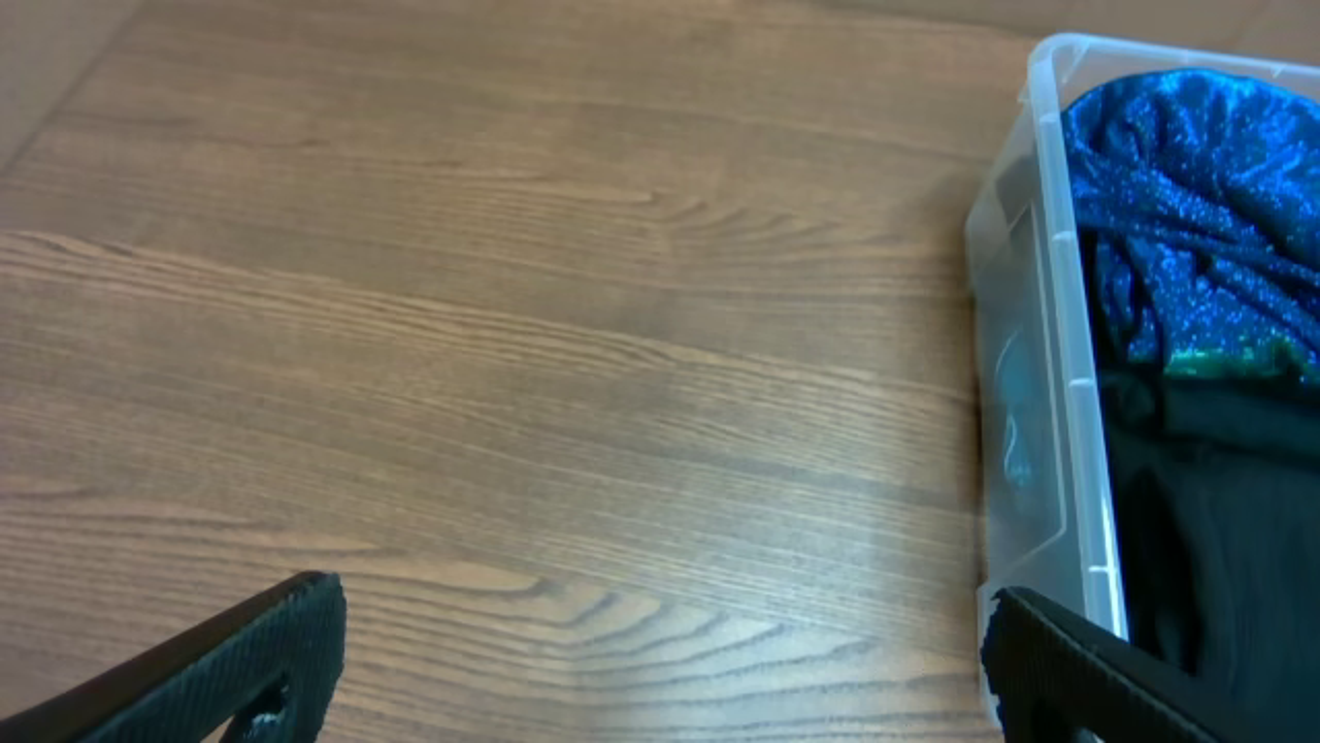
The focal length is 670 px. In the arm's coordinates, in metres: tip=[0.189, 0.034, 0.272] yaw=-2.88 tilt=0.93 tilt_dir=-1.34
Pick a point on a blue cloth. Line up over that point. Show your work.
Blue cloth: at (1193, 141)
Going straight down, the gripper lands at: (631, 686)
Offset right in the picture ≈ 0.266 m
Offset up in the picture ≈ 0.239 m
Picture right, in the arm's axes = (cos(yaw), sin(yaw)) = (cos(-2.88), sin(-2.88)) = (-0.966, -0.259)
Picture up, in the arm's axes = (-sin(yaw), cos(yaw)) = (0.259, -0.966)
Move = offset right * picture right + offset up * picture up = 0.266 * (-0.966, -0.259) + 0.239 * (0.259, -0.966) = (-0.195, -0.300) m
Target = tip + move = (0.189, 0.034) + (-0.195, -0.300) = (-0.006, -0.266) m
Length of the move = sqrt((-0.195)^2 + (-0.300)^2) = 0.358 m
Lined up before moving (within 0.02 m)? 0.358 >= 0.02, so no
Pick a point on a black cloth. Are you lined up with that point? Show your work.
Black cloth: at (1211, 442)
Going straight down, the gripper lands at: (631, 686)
Offset right in the picture ≈ 0.266 m
Offset up in the picture ≈ 0.102 m
Picture right, in the arm's axes = (cos(yaw), sin(yaw)) = (cos(-2.88), sin(-2.88)) = (-0.966, -0.259)
Picture up, in the arm's axes = (-sin(yaw), cos(yaw)) = (0.259, -0.966)
Move = offset right * picture right + offset up * picture up = 0.266 * (-0.966, -0.259) + 0.102 * (0.259, -0.966) = (-0.231, -0.167) m
Target = tip + move = (0.189, 0.034) + (-0.231, -0.167) = (-0.042, -0.133) m
Length of the move = sqrt((-0.231)^2 + (-0.167)^2) = 0.285 m
Lined up (within 0.02 m)? 0.285 >= 0.02, so no
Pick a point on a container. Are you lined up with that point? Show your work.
Container: at (1052, 545)
Going straight down, the gripper lands at: (631, 686)
Offset right in the picture ≈ 0.181 m
Offset up in the picture ≈ 0.054 m
Picture right, in the arm's axes = (cos(yaw), sin(yaw)) = (cos(-2.88), sin(-2.88)) = (-0.966, -0.259)
Picture up, in the arm's axes = (-sin(yaw), cos(yaw)) = (0.259, -0.966)
Move = offset right * picture right + offset up * picture up = 0.181 * (-0.966, -0.259) + 0.054 * (0.259, -0.966) = (-0.161, -0.099) m
Target = tip + move = (0.189, 0.034) + (-0.161, -0.099) = (0.028, -0.065) m
Length of the move = sqrt((-0.161)^2 + (-0.099)^2) = 0.189 m
Lined up (within 0.02 m)? 0.189 >= 0.02, so no
